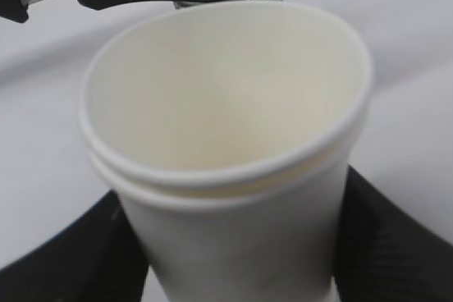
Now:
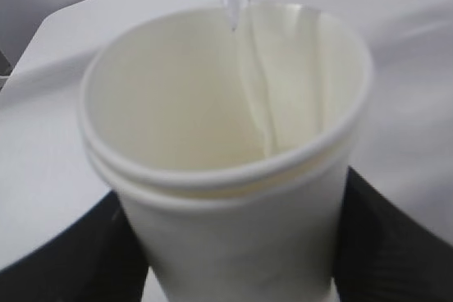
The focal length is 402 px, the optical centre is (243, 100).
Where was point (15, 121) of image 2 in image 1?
out of view
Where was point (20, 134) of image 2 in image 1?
out of view
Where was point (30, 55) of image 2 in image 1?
out of view
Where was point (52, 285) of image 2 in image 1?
on the gripper
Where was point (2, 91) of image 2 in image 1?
out of view
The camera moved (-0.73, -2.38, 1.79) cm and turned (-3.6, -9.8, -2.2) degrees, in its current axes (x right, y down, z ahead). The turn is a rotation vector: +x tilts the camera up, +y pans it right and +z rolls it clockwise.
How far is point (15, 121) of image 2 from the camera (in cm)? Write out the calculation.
In image 1: out of view, so can't triangulate
Depth by eye ≈ 40.5 cm
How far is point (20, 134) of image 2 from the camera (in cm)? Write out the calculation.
In image 1: out of view, so can't triangulate
Depth by eye ≈ 38.0 cm
